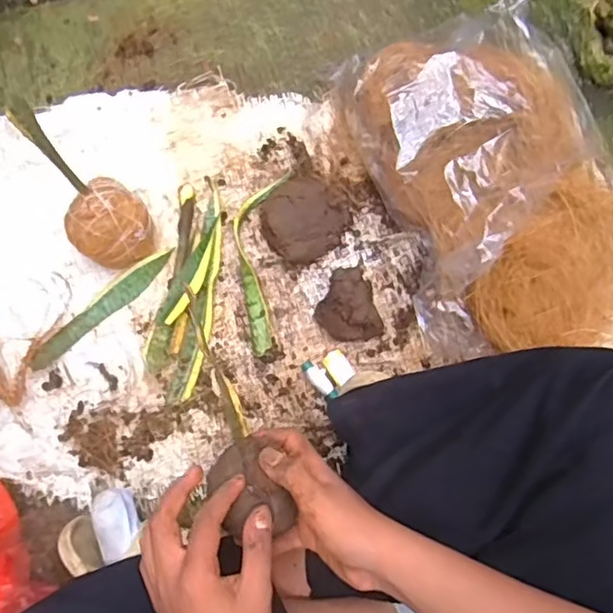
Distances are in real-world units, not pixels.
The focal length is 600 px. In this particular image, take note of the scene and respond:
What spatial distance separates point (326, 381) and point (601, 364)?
31.5 centimetres

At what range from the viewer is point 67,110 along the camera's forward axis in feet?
2.711

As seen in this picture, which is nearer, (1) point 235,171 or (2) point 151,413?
(2) point 151,413

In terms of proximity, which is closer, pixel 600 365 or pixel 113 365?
pixel 600 365

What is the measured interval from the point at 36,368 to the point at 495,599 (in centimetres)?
53.7

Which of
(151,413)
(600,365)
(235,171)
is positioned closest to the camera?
(600,365)

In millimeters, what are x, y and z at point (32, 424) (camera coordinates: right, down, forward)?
(-313, 134, 680)

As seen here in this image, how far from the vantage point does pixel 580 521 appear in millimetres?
435

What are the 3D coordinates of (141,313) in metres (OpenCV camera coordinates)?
(-0.202, 0.008, 0.730)

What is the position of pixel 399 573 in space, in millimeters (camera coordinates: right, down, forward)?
(66, 189, 422)

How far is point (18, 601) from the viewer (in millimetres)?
568

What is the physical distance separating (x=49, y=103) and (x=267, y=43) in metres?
0.321

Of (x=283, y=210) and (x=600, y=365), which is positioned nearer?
(x=600, y=365)

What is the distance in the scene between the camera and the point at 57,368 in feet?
2.294

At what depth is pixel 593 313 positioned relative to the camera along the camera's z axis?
685mm

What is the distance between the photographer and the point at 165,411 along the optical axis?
27.30 inches

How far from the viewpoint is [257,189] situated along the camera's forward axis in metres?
0.792

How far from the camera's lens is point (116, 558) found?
55.1 cm

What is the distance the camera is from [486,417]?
52.4 centimetres

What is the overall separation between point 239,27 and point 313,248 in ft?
1.249

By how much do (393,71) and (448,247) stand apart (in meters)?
0.231

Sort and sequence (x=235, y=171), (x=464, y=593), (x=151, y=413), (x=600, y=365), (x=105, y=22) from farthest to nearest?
(x=105, y=22) → (x=235, y=171) → (x=151, y=413) → (x=600, y=365) → (x=464, y=593)

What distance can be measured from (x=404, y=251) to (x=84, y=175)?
0.433m
